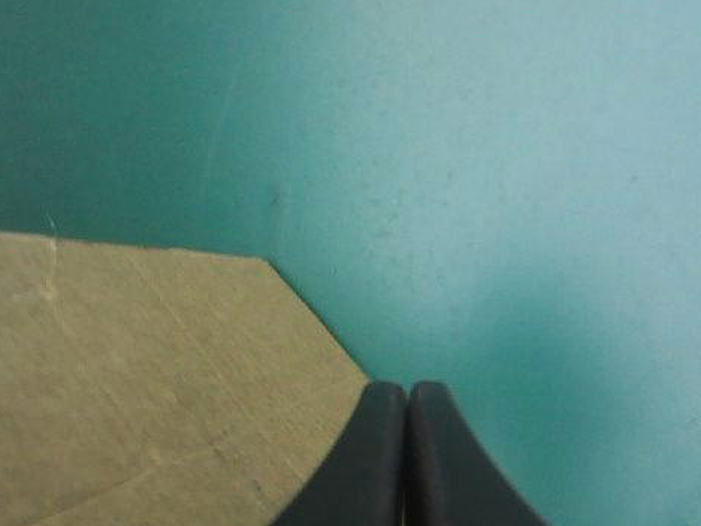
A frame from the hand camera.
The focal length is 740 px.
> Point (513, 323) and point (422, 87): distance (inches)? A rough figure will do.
4 inches
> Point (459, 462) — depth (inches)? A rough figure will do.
The depth is 4 inches.
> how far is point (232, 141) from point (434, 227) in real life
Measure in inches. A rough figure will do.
Straight line: 3 inches.
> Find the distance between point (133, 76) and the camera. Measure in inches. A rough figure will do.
I'd estimate 12 inches.
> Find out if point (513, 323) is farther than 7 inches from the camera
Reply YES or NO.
YES.
